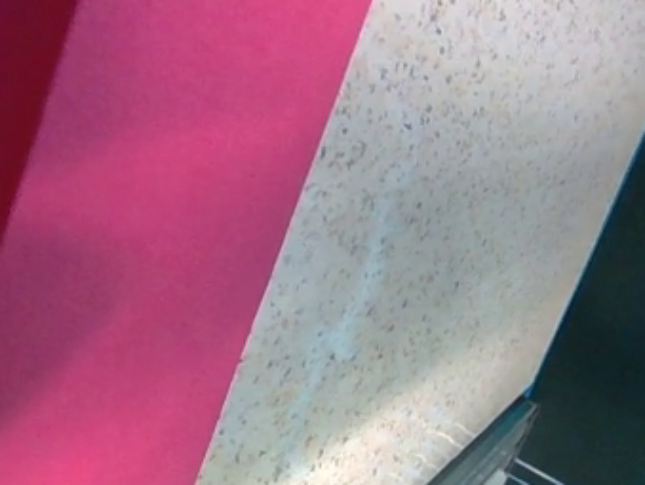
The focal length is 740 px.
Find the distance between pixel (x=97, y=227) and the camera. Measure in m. 0.127
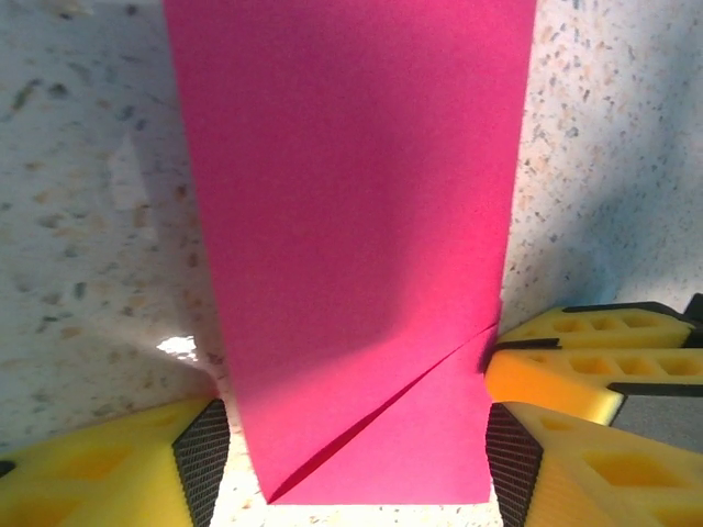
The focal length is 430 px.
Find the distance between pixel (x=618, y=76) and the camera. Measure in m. 0.144
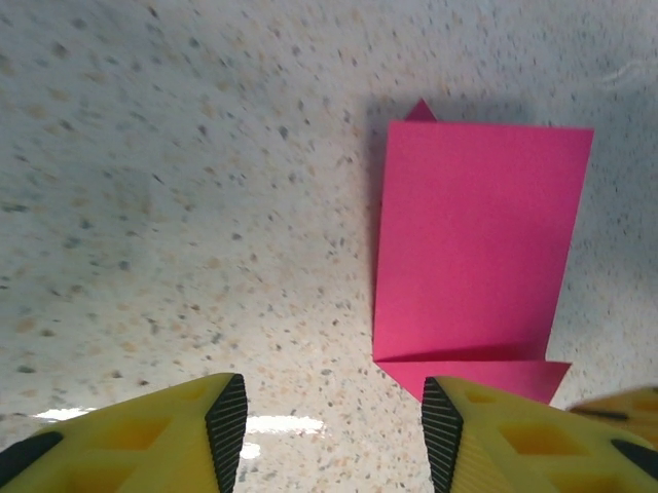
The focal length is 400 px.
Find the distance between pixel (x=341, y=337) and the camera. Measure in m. 0.161
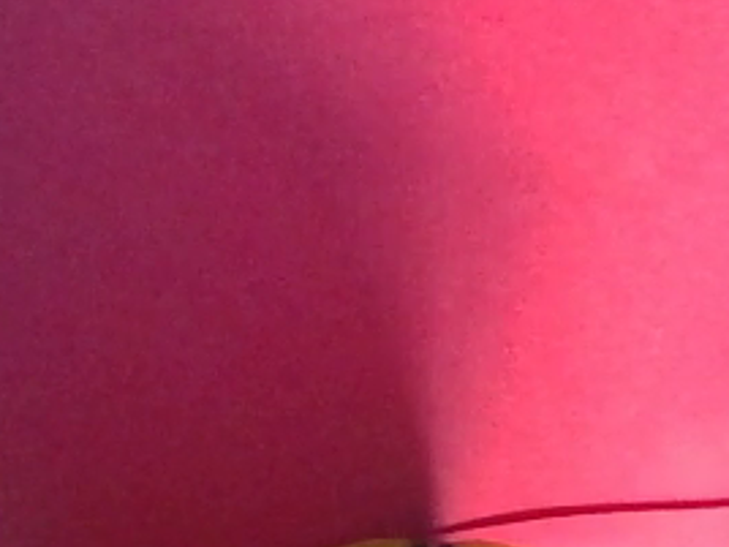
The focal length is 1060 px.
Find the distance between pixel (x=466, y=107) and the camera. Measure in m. 0.075
